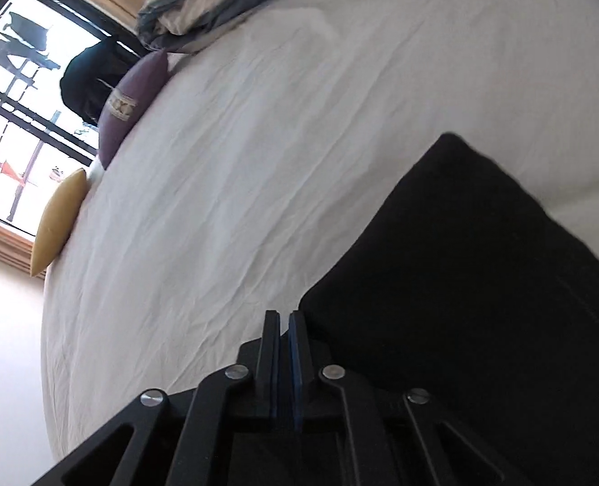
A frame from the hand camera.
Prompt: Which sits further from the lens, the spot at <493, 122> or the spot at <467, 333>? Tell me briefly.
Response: That would be the spot at <493, 122>.

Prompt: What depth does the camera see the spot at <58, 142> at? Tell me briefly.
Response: About 160.1 centimetres.

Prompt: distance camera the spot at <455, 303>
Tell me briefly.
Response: Estimated at 10.7 centimetres.

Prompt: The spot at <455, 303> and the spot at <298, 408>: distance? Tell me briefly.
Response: Estimated: 8.2 centimetres.

